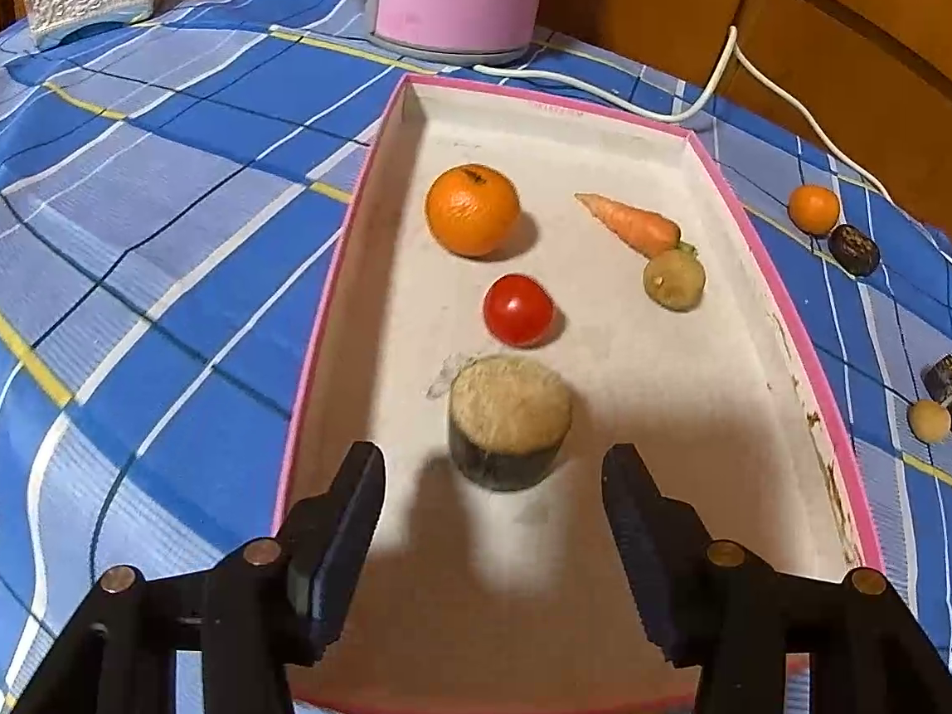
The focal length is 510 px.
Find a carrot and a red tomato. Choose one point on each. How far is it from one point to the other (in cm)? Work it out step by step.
Carrot: at (632, 225), depth ≈ 24.2 cm
Red tomato: at (517, 308), depth ≈ 17.9 cm
Offset in the image plane ≈ 7.3 cm
Depth offset = 24.2 − 17.9 = 6.3 cm
Total distance = √(offset in the image plane² + depth offset²) = √(7.3² + 6.3²) = 9.6 cm
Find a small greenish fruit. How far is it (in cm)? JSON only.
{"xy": [673, 279], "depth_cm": 21.2}
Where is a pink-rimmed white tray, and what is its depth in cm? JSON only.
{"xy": [785, 313], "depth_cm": 20.2}
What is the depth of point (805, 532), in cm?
15.9
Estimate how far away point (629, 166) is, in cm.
30.3
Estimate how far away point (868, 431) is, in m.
0.210
